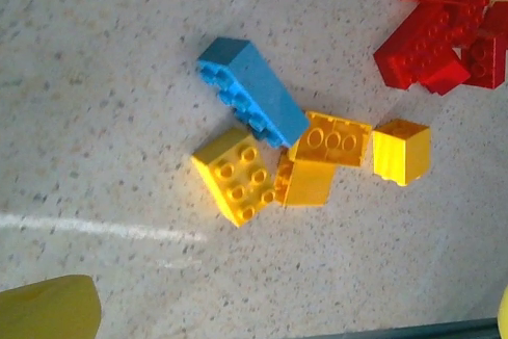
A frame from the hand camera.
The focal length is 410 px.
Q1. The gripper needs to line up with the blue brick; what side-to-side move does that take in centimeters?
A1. 2.3 centimetres to the left

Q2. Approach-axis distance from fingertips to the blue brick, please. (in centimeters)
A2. 12.8 centimetres

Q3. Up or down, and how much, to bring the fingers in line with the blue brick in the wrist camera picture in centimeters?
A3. 0.8 centimetres up

